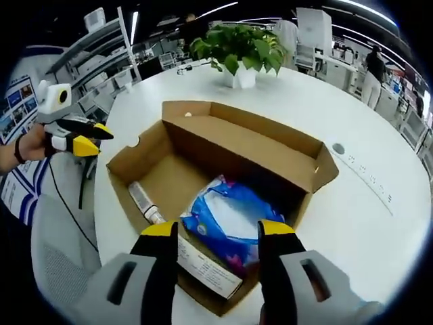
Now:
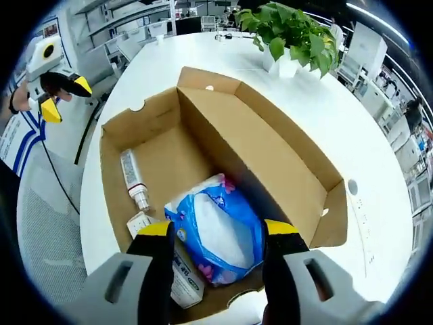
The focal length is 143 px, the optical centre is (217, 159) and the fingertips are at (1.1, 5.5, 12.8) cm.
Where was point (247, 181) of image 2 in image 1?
[246, 171]
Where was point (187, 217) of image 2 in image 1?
[203, 213]
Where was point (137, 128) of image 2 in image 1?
[137, 162]
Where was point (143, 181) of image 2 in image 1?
[155, 203]
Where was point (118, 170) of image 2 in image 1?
[130, 200]
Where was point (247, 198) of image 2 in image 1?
[248, 184]
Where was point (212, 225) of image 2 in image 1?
[226, 213]
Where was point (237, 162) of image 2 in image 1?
[233, 160]
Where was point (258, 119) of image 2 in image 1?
[237, 127]
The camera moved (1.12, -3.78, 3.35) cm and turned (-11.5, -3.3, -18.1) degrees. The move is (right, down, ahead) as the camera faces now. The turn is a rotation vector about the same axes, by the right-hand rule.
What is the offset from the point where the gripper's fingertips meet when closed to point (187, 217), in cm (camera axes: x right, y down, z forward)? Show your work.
Match in image 1: (203, 213)
Lens distortion: small
Without the rotation = (203, 213) rotated by (11.5, 3.3, 18.1) degrees = (201, 177)
Parallax in y = 177 - 217 = -40 px
Pixels from centre = 177 - 159 = 18 px
Depth = (focal length * move down - pixels from centre * move ahead) / parallax = (143 * (-3.78) - 18 * 3.35) / (-40) = (-540.54 - 60.3) / (-40) = -600.84 / (-40) = 15.0 cm
Right of the camera ~ -3.3 cm
Down from the camera ~ 6.5 cm
From the fingertips = (right, down, depth) - fingertips = (-3.3, 6.5, 15.0) - (1.1, 5.5, 12.8) = (-4.4, 1.0, 2.2) cm
If I closed now, would that point be between the fingertips? no
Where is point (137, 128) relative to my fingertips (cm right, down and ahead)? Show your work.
Match in image 1: (137, 162)
Lens distortion: too large to triangulate
Depth by eye ~ 22.7 cm
Right of the camera ~ -14.4 cm
Down from the camera ~ -5.7 cm
From the fingertips = (right, down, depth) - fingertips = (-14.4, -5.7, 22.7) - (1.1, 5.5, 12.8) = (-15.5, -11.2, 9.9) cm
If I closed now, would that point be between the fingertips? no
